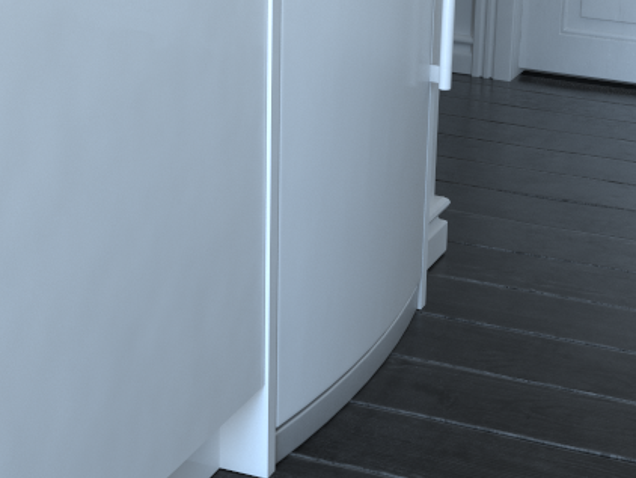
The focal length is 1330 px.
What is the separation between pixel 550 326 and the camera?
2.33 meters

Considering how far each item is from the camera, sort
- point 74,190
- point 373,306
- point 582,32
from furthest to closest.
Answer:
1. point 582,32
2. point 373,306
3. point 74,190

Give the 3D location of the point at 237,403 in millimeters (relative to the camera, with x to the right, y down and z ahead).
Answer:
(-100, 209, 1760)

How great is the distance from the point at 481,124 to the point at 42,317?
7.51ft

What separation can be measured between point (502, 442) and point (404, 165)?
47 cm

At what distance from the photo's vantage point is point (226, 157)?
1.61 meters

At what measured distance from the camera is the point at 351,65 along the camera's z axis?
1.85m

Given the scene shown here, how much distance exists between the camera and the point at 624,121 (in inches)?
139

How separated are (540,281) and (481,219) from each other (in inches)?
13.3

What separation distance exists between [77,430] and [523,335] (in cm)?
106

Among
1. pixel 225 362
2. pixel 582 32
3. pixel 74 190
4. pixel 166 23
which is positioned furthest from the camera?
pixel 582 32

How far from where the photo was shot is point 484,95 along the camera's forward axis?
374cm

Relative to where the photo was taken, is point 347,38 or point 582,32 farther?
point 582,32

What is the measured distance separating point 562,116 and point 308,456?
1.87 m

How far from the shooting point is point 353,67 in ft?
6.08

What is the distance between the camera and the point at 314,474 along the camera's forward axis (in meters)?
1.89

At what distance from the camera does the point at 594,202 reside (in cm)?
292

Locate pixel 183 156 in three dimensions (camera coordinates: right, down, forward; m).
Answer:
(-0.15, -0.09, 1.51)

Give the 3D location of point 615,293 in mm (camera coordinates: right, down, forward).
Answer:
(557, 103, 2461)

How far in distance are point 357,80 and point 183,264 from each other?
0.45 m

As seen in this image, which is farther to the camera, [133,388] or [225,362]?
[225,362]

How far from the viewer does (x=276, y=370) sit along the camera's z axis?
6.06ft

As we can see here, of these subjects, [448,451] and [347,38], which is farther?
[448,451]
